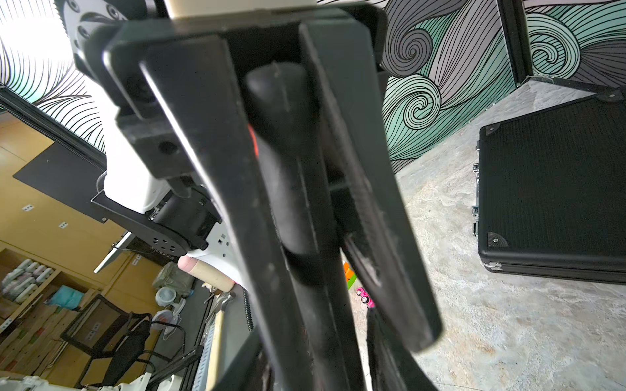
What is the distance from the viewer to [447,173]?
1.864 ft

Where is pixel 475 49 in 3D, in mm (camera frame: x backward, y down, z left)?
(-569, -356, -424)

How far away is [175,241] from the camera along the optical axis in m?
0.328

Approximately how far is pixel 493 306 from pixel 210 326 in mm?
849

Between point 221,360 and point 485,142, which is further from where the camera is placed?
point 221,360

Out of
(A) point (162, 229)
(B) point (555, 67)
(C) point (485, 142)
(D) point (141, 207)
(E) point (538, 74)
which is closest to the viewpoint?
(D) point (141, 207)

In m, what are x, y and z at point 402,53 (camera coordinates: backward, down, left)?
(-0.567, -0.343, -0.232)

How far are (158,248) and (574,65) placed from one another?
2.875 ft

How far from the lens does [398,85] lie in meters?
0.606

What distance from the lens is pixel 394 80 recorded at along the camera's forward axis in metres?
0.600

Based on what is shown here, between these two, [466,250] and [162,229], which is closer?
[162,229]

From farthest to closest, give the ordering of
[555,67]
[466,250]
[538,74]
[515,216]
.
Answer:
[538,74]
[555,67]
[466,250]
[515,216]

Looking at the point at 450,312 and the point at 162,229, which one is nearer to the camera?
the point at 162,229

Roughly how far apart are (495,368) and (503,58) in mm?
680

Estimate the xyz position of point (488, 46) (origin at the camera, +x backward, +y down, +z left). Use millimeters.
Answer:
(-565, -363, -456)

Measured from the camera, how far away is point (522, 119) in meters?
0.452

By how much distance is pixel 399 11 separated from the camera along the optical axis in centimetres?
52.3

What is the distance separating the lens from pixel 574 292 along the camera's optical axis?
0.968 feet

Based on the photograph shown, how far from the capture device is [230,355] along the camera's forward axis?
0.648 metres

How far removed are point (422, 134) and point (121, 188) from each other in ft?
2.360

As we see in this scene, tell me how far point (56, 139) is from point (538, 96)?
1.189m

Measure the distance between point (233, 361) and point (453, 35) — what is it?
2.449 feet

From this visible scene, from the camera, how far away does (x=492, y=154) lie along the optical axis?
44.6 centimetres
